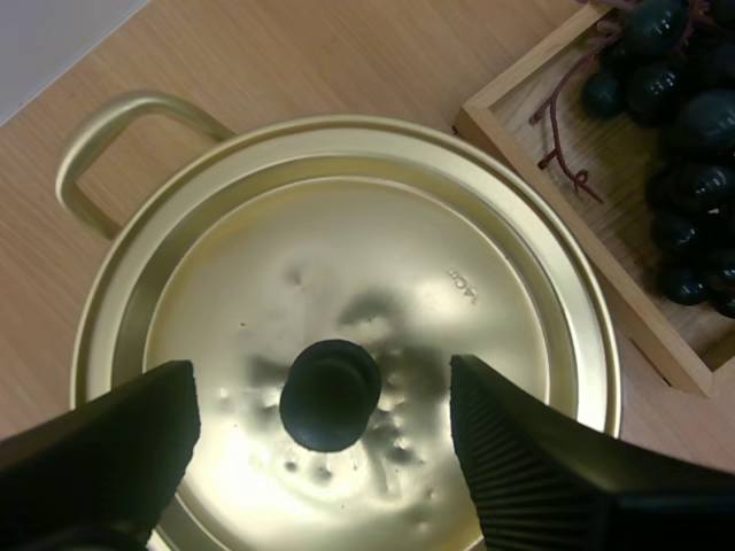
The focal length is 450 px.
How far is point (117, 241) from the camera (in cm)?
14.2
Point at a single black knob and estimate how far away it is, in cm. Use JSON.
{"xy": [330, 394], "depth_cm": 11.3}
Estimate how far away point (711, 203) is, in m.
0.160
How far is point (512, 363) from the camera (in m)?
0.143
